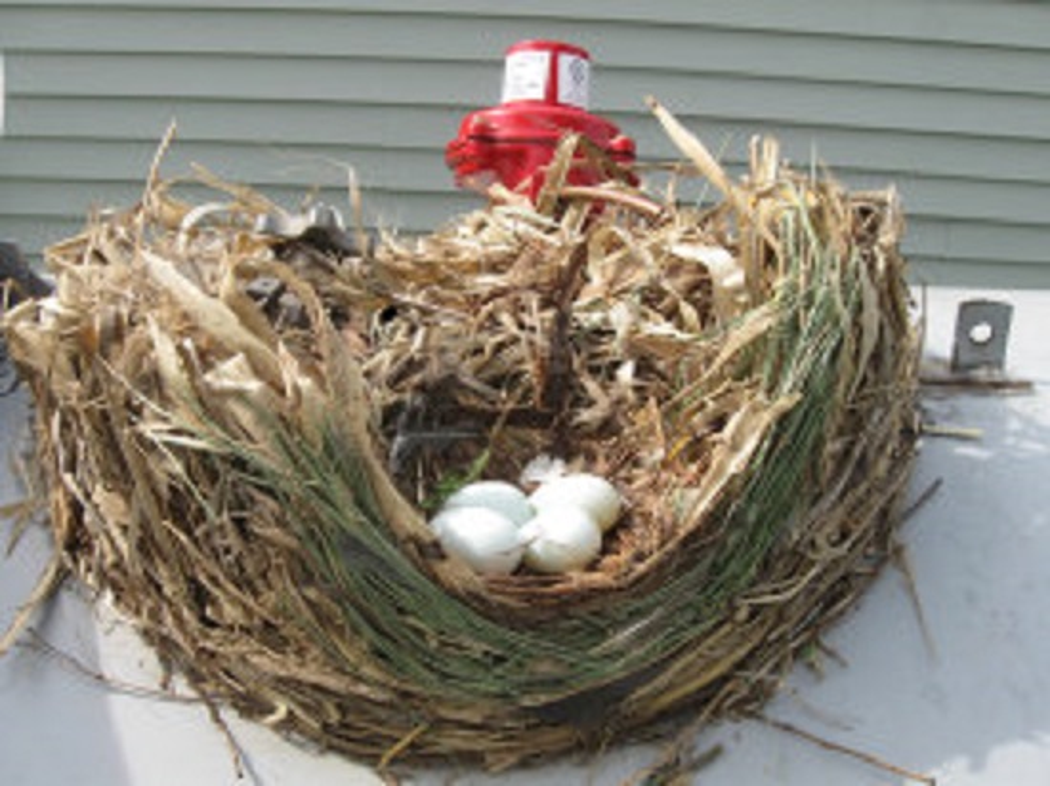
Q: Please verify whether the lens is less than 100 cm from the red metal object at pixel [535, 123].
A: Yes
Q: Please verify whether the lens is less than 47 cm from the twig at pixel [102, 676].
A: No
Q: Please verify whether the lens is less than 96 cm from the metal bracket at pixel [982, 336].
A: Yes
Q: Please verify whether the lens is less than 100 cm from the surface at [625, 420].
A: Yes
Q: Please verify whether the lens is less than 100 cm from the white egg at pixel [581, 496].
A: Yes
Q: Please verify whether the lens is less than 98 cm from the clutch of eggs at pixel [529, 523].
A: Yes
